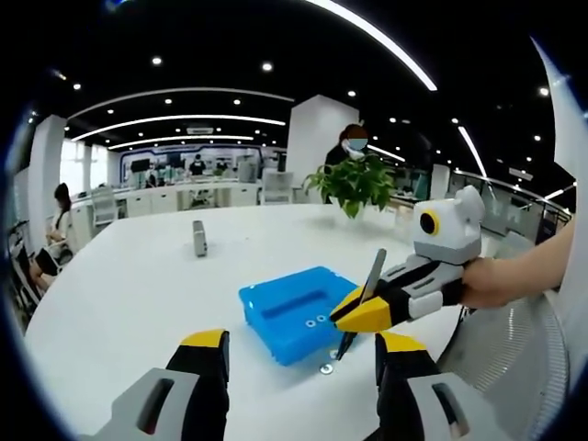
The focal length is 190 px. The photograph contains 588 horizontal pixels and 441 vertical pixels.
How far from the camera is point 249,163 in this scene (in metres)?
3.17

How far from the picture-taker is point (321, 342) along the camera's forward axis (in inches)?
8.86

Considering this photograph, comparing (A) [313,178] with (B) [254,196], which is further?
(B) [254,196]

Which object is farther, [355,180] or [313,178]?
[313,178]

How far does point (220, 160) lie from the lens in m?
4.63

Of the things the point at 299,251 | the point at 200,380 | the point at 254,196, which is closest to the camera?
the point at 200,380

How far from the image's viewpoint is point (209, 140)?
4355 mm

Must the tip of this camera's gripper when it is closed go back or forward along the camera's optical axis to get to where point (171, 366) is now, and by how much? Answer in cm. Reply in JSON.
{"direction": "back", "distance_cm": 6.2}

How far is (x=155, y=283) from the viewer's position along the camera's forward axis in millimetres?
306

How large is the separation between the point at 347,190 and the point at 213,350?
73.9 centimetres

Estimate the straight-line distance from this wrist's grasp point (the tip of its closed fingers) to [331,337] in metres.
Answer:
0.15

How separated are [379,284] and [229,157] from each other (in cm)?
549.9

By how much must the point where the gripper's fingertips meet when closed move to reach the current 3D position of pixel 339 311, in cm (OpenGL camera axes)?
(2.9, -0.9, -5.4)

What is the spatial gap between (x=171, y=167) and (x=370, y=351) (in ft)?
19.23

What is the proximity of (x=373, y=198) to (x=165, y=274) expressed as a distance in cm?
73.7

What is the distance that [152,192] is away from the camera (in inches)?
74.18

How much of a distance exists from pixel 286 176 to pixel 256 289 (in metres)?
2.92

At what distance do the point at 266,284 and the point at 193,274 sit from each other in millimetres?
204

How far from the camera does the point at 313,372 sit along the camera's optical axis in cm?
19.4

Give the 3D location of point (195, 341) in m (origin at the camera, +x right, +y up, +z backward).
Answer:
(-0.056, -0.052, -0.077)

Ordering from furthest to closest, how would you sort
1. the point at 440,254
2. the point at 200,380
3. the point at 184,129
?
1. the point at 184,129
2. the point at 440,254
3. the point at 200,380

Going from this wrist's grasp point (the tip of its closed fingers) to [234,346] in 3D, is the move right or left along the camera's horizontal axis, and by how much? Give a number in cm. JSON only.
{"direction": "left", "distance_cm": 9.7}

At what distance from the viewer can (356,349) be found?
9.09 inches

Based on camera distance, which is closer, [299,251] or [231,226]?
[299,251]

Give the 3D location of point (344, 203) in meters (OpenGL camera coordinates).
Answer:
(0.158, 0.146, -0.764)

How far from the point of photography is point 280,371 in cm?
19.1

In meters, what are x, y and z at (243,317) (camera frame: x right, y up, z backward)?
(-0.095, -0.121, -0.275)
